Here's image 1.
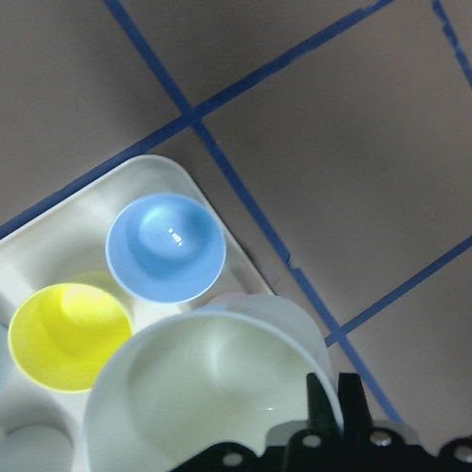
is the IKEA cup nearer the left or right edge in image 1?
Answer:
Left
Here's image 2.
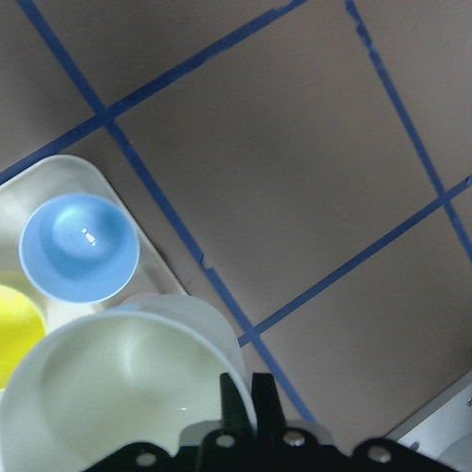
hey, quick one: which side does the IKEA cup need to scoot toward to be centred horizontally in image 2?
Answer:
Right
